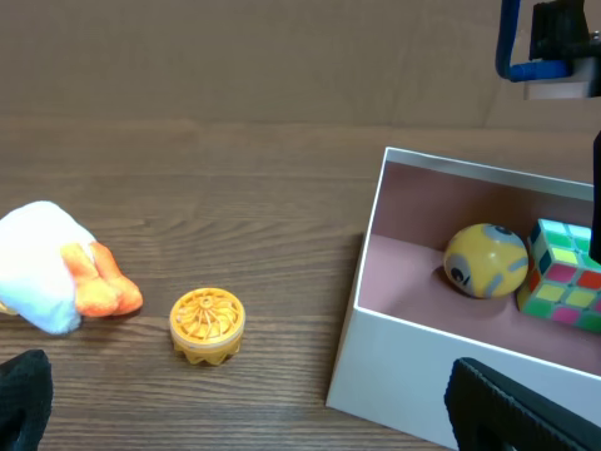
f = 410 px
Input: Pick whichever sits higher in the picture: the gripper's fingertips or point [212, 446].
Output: the gripper's fingertips
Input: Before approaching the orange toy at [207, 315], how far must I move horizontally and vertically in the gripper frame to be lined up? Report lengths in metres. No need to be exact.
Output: 0.03 m left / 0.10 m down
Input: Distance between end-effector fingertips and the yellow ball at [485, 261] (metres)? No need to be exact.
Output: 0.27 m
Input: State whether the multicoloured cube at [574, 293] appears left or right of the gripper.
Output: right
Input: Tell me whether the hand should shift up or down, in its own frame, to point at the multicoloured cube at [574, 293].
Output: down
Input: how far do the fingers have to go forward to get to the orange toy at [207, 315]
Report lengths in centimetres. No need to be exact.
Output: 15 cm
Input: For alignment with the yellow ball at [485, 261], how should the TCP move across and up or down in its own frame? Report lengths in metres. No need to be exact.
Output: 0.17 m right / 0.08 m down
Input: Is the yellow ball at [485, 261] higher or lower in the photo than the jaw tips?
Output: higher
